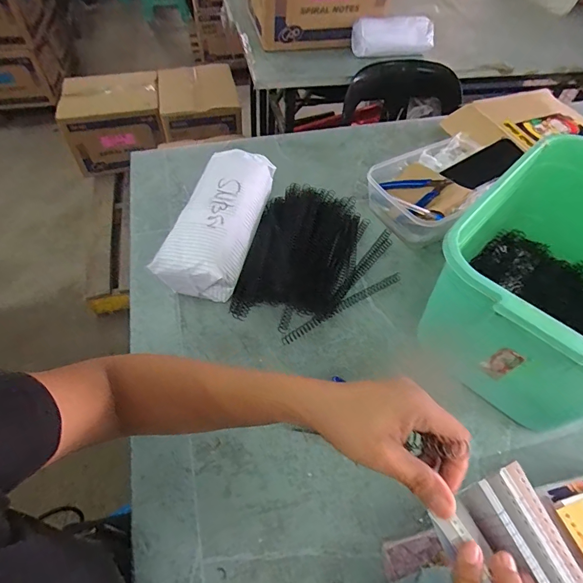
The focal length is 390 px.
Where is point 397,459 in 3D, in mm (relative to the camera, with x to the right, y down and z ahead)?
(70, 111, 259)

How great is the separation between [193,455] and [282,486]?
0.347 feet

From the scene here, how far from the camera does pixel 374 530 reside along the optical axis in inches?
15.90

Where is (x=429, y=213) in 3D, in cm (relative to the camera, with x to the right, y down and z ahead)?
(22.0, -12.5, 62.5)

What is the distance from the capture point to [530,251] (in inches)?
24.38

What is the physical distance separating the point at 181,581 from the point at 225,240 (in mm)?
384

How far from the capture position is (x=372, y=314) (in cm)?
56.1

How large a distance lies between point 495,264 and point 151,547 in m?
0.58

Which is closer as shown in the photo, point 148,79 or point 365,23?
point 365,23

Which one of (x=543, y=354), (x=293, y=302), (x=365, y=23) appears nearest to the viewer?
(x=543, y=354)

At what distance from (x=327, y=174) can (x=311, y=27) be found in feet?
2.95

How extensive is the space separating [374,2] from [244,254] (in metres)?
1.31

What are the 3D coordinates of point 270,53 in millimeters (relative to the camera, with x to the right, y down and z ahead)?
(-75, -842, 1388)

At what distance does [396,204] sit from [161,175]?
434mm

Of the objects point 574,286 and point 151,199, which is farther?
point 151,199

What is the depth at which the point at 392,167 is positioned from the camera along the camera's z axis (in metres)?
0.68

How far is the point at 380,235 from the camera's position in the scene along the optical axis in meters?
0.66

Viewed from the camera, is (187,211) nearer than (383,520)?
No

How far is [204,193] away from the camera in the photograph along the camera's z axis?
1.943 ft

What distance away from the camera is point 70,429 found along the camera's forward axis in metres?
0.29

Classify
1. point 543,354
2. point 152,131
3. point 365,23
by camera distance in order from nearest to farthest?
point 543,354 → point 365,23 → point 152,131

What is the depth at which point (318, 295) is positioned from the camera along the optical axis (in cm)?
56.7

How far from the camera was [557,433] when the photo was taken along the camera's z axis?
467 millimetres
